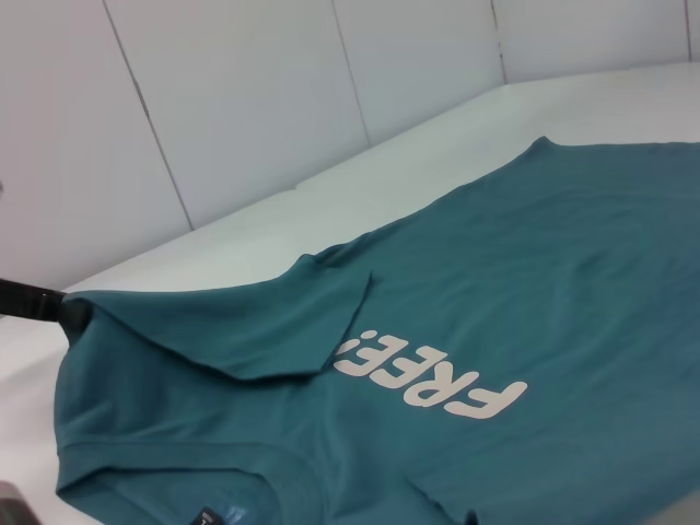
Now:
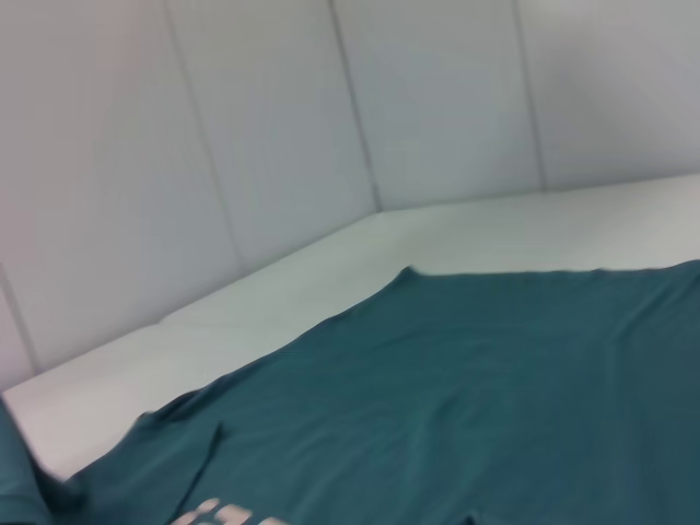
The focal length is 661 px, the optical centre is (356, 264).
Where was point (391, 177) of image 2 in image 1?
[521, 46]
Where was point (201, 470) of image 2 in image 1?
[359, 308]
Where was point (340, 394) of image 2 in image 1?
[480, 251]
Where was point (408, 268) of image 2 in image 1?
[542, 139]
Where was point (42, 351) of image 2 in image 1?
[192, 210]
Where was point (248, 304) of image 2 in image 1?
[379, 173]
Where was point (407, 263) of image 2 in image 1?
[539, 134]
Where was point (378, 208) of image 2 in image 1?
[505, 79]
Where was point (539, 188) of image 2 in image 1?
[685, 57]
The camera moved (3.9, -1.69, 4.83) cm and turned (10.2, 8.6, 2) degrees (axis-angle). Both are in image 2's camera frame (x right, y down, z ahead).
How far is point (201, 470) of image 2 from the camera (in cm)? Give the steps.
Match in image 1: (359, 308)
Lens distortion: small
Corrected for the turn = (359, 308) rotated by (-10.2, -8.6, -2) degrees = (261, 432)
Shift in x = 261 - 201 = 60 px
Pixels from centre = 261 - 356 = -95 px
Depth = (focal length * move right - pixels from centre * move ahead) / shift = (661 * 3.9 - (-95) * 4.83) / 60 = (2577.9 - (-458.85)) / 60 = 3036.75 / 60 = 50.6 cm
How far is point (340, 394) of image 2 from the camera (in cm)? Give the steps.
Match in image 1: (480, 251)
Lens distortion: small
Corrected for the turn = (480, 251) rotated by (-10.2, -8.6, -2) degrees = (382, 366)
Shift in x = 382 - 340 = 42 px
Pixels from centre = 382 - 356 = 26 px
Depth = (focal length * move right - pixels from centre * move ahead) / shift = (661 * 3.9 - 26 * 4.83) / 42 = (2577.9 - 125.58) / 42 = 2452.32 / 42 = 58.4 cm
